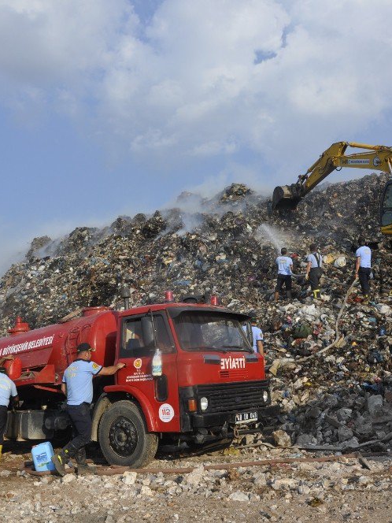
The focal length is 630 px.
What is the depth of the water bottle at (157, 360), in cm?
757.4
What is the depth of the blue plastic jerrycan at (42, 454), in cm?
784.4
